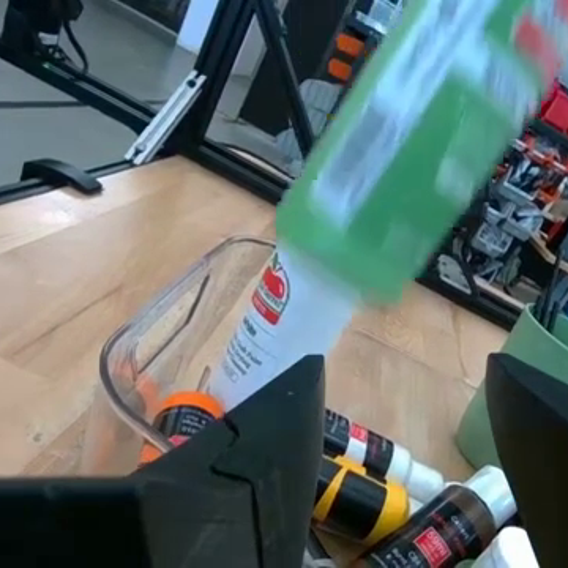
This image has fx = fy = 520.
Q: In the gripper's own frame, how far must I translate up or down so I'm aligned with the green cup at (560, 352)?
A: 105 mm down
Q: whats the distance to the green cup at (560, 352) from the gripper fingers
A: 267 mm
